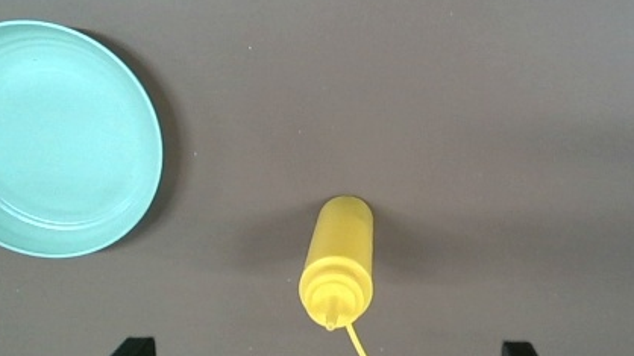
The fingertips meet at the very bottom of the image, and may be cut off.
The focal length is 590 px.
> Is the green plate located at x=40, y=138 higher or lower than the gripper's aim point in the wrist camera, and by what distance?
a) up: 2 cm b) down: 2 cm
a
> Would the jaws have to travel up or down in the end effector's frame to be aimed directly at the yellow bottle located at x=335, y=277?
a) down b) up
a
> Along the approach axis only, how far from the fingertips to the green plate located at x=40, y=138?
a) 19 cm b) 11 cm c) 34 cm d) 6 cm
c
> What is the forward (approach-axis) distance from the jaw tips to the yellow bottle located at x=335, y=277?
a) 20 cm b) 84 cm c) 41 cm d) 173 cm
a
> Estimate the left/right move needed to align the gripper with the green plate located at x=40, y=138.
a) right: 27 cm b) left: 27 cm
b
